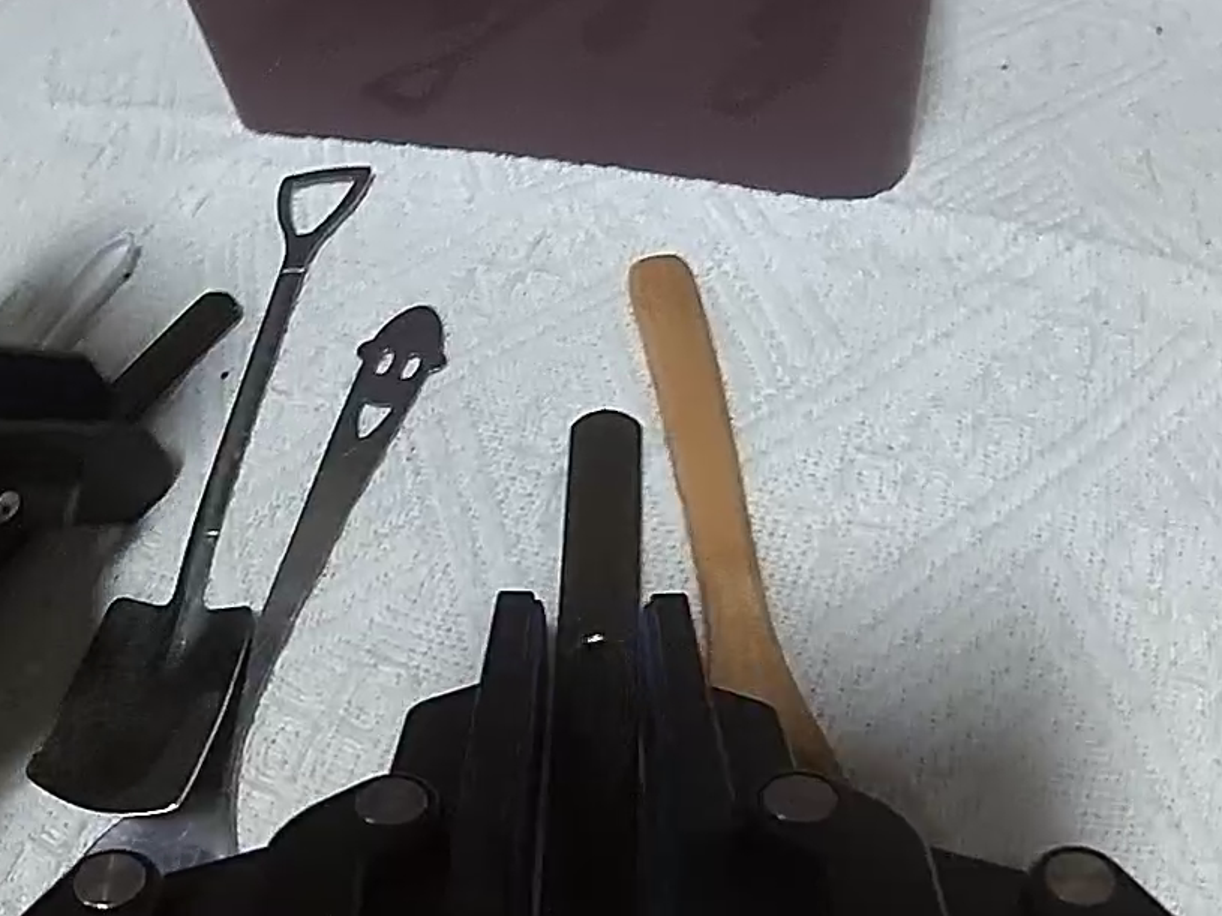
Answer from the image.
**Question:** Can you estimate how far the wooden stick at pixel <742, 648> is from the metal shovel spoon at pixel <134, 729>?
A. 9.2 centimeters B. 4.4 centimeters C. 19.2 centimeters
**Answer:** A

